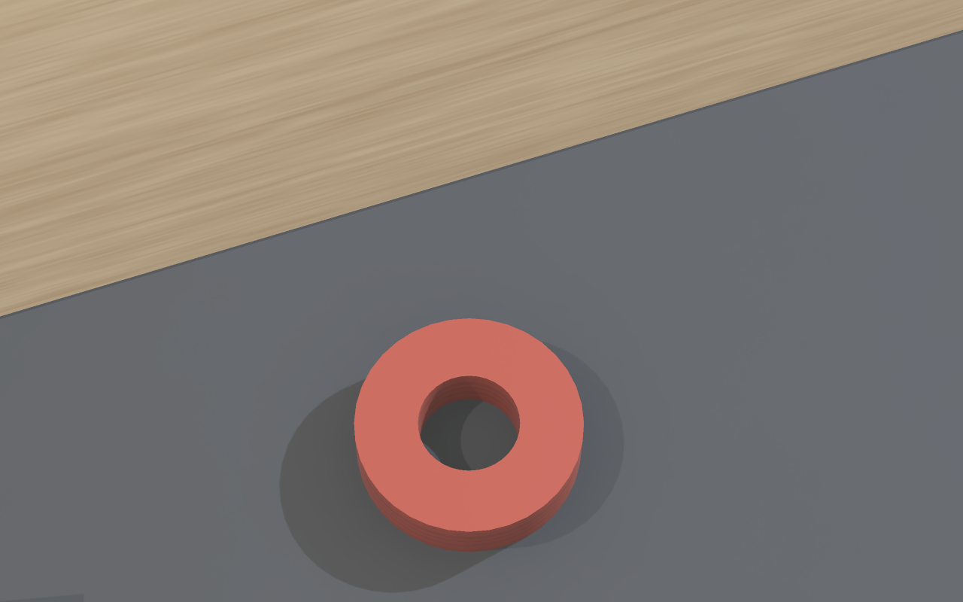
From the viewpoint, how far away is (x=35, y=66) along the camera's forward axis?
1159 mm

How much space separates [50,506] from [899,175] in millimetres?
303

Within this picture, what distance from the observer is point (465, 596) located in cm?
71.7

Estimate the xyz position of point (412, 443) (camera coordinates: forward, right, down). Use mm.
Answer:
(718, -21, 44)

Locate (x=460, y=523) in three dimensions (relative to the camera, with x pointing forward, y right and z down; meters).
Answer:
(0.707, -0.006, 0.068)

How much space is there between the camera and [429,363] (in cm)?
73.0

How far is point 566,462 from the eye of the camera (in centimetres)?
71.6

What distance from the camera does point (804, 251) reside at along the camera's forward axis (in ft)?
2.521

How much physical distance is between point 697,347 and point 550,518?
0.253ft

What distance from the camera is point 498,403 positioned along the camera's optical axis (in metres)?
0.740

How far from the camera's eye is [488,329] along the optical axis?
73.5cm

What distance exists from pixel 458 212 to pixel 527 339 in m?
0.063

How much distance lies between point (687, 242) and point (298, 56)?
1.654ft

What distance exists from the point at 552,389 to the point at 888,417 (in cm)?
11.1

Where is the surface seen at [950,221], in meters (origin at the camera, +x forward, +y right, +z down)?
(0.774, 0.157, -0.027)

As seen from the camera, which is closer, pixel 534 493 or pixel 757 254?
pixel 534 493

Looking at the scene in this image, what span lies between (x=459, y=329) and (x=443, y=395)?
2.2 cm

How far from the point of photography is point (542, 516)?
71.8 cm

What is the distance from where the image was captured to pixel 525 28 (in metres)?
1.286
